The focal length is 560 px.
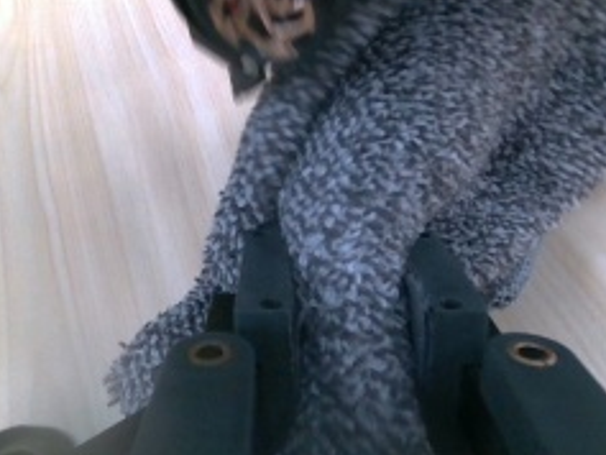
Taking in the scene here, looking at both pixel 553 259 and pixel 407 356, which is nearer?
pixel 407 356

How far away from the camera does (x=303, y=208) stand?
92 millimetres

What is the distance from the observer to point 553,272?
0.473 feet

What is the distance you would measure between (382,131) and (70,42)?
21.0 centimetres

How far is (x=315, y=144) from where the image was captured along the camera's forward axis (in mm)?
94

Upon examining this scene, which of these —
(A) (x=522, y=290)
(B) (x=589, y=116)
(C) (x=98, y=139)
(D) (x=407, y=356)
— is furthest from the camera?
(C) (x=98, y=139)

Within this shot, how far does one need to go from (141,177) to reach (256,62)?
12.4cm

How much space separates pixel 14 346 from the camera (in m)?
0.178

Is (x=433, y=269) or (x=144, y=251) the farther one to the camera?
(x=144, y=251)

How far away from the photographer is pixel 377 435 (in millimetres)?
79

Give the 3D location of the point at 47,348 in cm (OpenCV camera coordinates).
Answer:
(-8.2, 3.9, 17.4)

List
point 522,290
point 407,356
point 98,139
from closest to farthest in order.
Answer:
1. point 407,356
2. point 522,290
3. point 98,139

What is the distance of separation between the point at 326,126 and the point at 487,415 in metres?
0.051

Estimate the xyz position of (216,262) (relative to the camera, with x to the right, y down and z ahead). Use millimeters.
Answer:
(-16, 6, 99)

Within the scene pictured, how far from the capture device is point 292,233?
9.2 cm

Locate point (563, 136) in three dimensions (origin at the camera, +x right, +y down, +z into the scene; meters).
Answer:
(0.050, -0.017, 0.108)

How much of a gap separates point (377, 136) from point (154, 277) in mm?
108

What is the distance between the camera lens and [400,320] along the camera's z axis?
0.274 ft

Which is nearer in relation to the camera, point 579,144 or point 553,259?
point 579,144

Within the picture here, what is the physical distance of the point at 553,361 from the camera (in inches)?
2.68

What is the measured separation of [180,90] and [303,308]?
151 millimetres

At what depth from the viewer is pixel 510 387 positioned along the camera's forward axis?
0.063m
